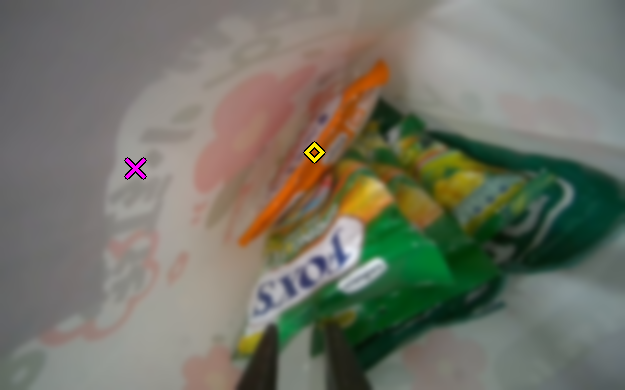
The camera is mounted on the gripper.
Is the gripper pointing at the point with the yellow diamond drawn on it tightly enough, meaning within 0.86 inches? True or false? False
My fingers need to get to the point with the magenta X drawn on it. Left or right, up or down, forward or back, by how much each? Should be 2.5 inches to the left, 2.5 inches up and 0.9 inches forward.
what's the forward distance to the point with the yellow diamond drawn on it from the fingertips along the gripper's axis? 3.4 inches from the fingertips.
